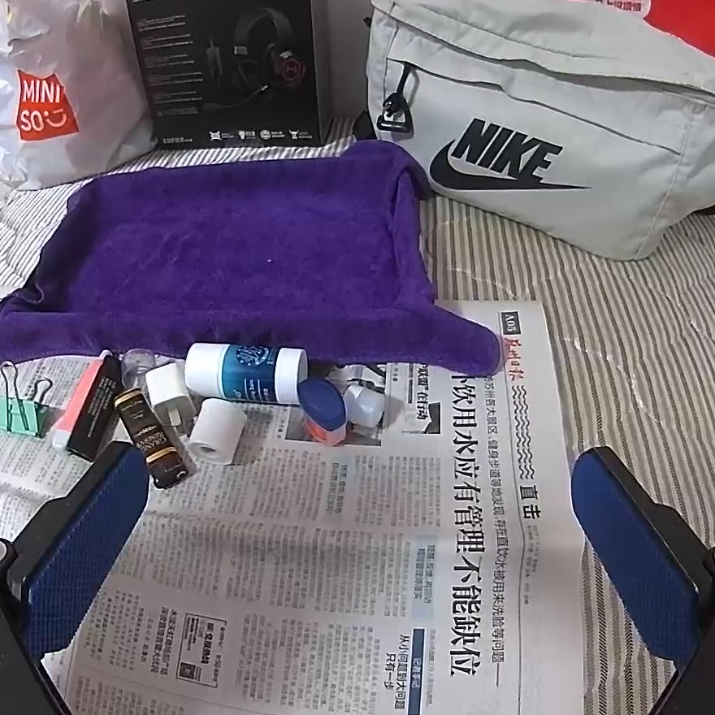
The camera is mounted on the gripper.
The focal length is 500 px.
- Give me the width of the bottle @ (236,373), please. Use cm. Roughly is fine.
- 4 centimetres
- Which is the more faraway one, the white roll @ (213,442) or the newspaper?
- the white roll
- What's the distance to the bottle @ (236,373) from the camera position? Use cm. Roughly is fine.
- 30 centimetres
